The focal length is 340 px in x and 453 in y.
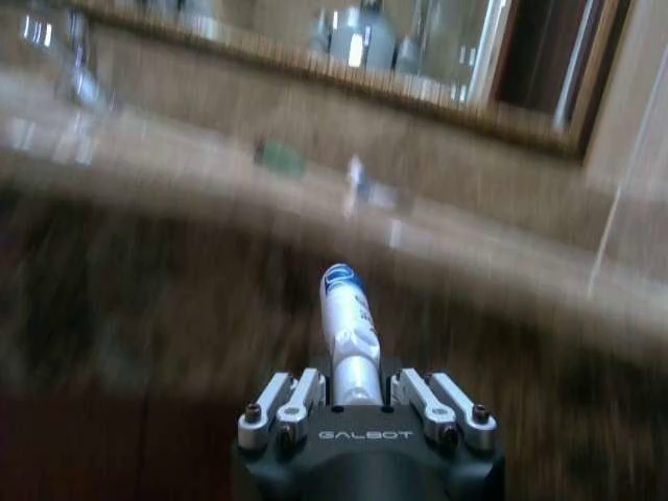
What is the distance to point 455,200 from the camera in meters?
0.70

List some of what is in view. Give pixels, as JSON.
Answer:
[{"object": "small white tube", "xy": [348, 325]}]
